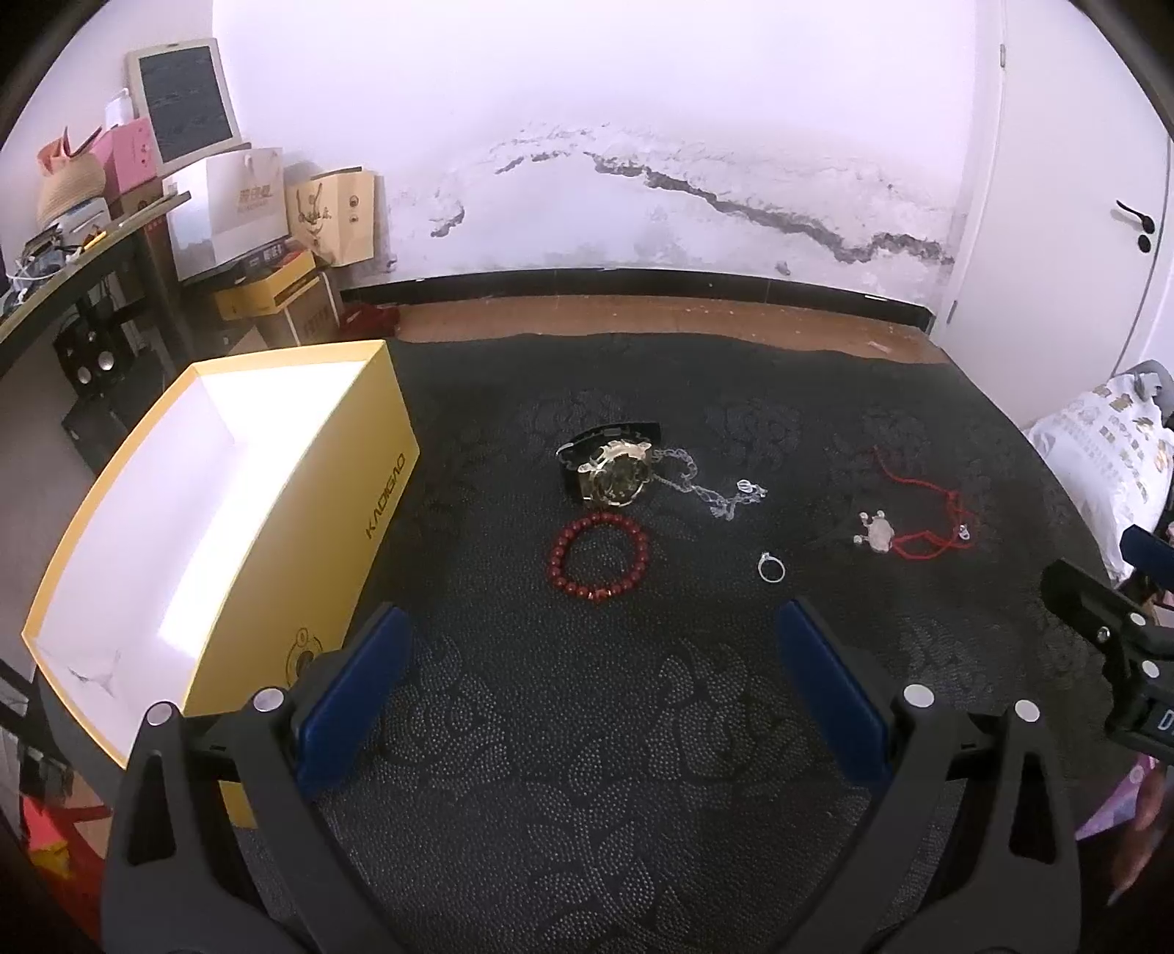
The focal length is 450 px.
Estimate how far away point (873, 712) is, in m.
0.061
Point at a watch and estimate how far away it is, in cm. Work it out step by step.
Position in the image: (605, 461)
Opposite edges: (563, 466), (650, 464)
Apparent size = sqrt((650 - 563)**2 + (466 - 464)**2) = 87 px
Real size ~ 6.0 cm
Depth = focal length * real size / apparent size = 450 * 6.0 / 87 = 31.0 cm
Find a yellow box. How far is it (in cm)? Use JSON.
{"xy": [263, 296], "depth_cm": 95.6}
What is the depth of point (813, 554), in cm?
28.6
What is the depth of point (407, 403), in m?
0.408
